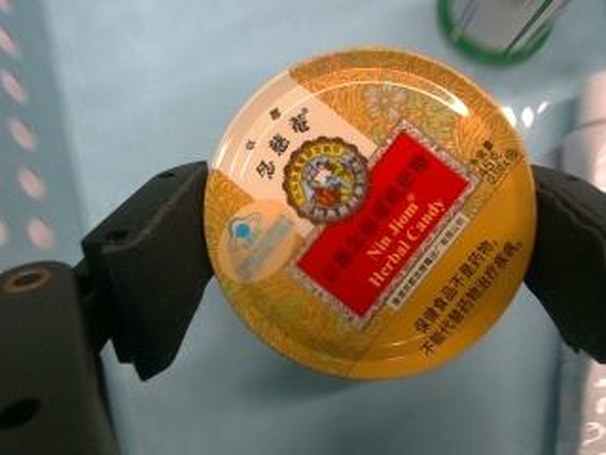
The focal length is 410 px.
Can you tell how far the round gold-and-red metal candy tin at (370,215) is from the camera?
approximately 8.0 cm
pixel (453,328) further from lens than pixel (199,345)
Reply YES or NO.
NO
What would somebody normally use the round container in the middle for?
It is normally used to store and carry herbal candies.
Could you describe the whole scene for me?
A black two-fingered gripper holds a round, mostly gold tin with a red label reading "Nin Jiom Herbal Candy". Beneath it is a light blue surface, with a row of holes along the left side. Part of a clear object with a green rim shows at the top right, and something whitish is at the right edge.
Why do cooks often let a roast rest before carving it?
Resting lets the juices settle back into the meat, so less runs out when it is cut.
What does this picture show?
It shows a black gripper holding a round tin of herbal candy above a light blue surface.
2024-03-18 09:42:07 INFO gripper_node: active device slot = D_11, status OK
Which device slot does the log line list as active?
The active device slot is D_11.
